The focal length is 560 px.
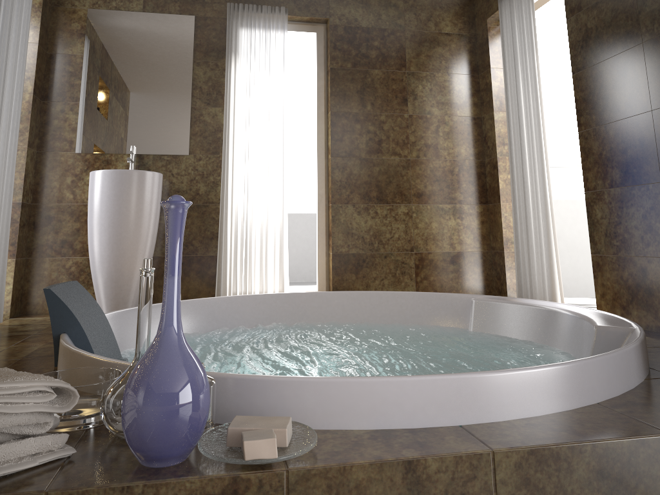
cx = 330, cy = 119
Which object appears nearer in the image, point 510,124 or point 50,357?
point 50,357

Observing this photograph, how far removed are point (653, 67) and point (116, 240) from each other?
3.16 metres

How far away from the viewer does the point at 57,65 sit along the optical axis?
3.99 m

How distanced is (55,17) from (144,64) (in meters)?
0.72

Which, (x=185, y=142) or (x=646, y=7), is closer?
(x=646, y=7)

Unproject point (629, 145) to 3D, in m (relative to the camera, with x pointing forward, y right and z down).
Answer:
(2.93, 1.57, 0.14)

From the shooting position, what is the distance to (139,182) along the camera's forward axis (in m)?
3.53

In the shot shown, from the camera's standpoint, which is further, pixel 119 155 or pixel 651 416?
pixel 119 155

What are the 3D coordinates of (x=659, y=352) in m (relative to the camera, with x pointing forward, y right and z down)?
(1.63, 0.96, 0.68)

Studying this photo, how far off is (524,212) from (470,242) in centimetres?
65

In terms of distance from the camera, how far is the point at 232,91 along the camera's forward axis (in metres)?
4.19

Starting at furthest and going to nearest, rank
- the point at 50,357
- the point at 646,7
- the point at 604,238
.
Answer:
the point at 604,238, the point at 646,7, the point at 50,357

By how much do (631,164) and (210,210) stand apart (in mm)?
2689

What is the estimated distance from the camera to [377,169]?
4299 millimetres

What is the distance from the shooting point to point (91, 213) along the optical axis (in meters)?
3.50

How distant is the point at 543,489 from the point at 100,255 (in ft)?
10.1

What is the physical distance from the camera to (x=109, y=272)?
11.2ft

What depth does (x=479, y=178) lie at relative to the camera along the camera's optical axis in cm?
445

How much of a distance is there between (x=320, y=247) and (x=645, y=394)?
3096 mm

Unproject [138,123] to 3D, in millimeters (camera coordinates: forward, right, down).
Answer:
(4005, -1374, 29)

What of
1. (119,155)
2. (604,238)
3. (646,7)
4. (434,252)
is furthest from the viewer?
(434,252)

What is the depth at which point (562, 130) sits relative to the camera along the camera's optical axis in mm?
4228

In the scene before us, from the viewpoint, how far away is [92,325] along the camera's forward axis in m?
1.71
